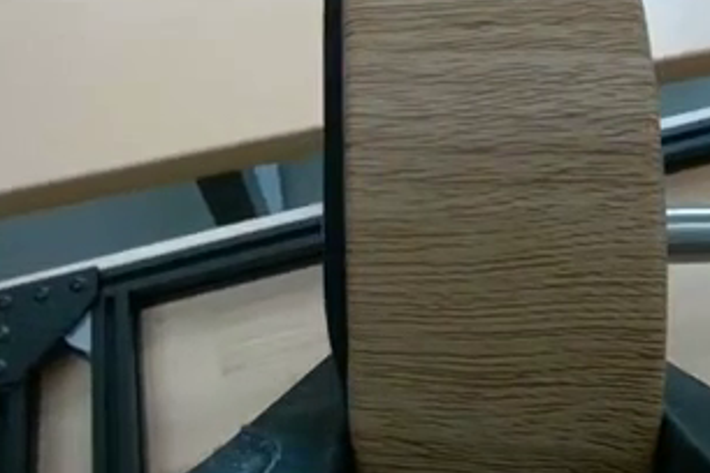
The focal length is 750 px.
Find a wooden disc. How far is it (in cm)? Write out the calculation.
Position in the image: (495, 214)
Edge pixels: (344, 234), (664, 234)
Apparent size = 664 - 344 = 320 px
Real size: about 3.5 cm
Depth = focal length * real size / apparent size = 750 * 3.5 / 320 = 8.2 cm
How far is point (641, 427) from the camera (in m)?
0.082
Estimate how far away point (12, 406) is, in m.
0.375
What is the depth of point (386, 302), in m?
0.081
